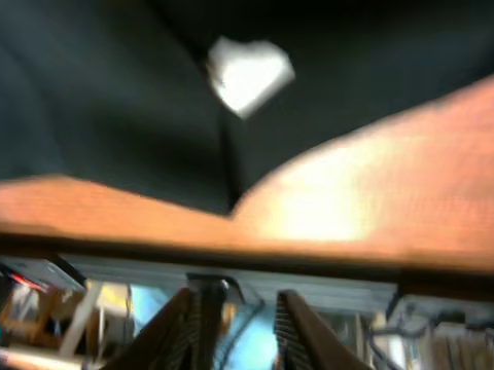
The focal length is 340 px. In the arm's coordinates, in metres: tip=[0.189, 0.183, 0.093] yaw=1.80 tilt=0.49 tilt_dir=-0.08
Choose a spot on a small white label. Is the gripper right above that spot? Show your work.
Small white label: at (249, 70)
Going straight down, the gripper lands at: (271, 91)
Gap right in the picture ≈ -0.011 m
Gap up in the picture ≈ 0.010 m
Picture right, in the arm's axes = (cos(yaw), sin(yaw)) = (cos(1.80), sin(1.80)) = (-0.227, 0.974)
Picture up, in the arm's axes = (-sin(yaw), cos(yaw)) = (-0.974, -0.227)
Move = gap right * picture right + gap up * picture up = -0.011 * (-0.227, 0.974) + 0.010 * (-0.974, -0.227) = (-0.007, -0.013) m
Goal = tip + move = (0.189, 0.183) + (-0.007, -0.013) = (0.182, 0.170) m
Length of the move = sqrt((-0.007)^2 + (-0.013)^2) = 0.015 m
Lined up (within 0.02 m)? 0.015 < 0.02, so yes
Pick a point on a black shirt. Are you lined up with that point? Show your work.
Black shirt: at (64, 93)
Going straight down, the gripper lands at: (271, 91)
Gap right in the picture ≈ -0.113 m
Gap up in the picture ≈ -0.016 m
Picture right, in the arm's axes = (cos(yaw), sin(yaw)) = (cos(1.80), sin(1.80)) = (-0.227, 0.974)
Picture up, in the arm's axes = (-sin(yaw), cos(yaw)) = (-0.974, -0.227)
Move = gap right * picture right + gap up * picture up = -0.113 * (-0.227, 0.974) + (-0.016) * (-0.974, -0.227) = (0.041, -0.106) m
Goal = tip + move = (0.189, 0.183) + (0.041, -0.106) = (0.230, 0.077) m
Length of the move = sqrt(0.041^2 + (-0.106)^2) = 0.114 m
Lined up (within 0.02 m)? 0.114 >= 0.02, so no
